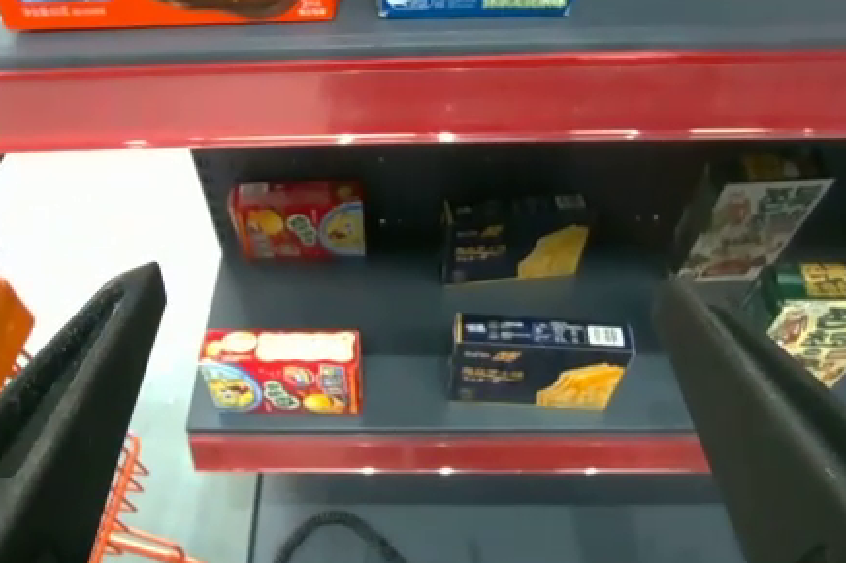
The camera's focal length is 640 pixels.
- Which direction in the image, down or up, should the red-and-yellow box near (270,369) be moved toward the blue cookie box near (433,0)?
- Up.
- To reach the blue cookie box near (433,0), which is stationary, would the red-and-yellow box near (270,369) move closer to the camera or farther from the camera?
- Closer.
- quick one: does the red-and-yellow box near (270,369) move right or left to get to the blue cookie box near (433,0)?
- Right.
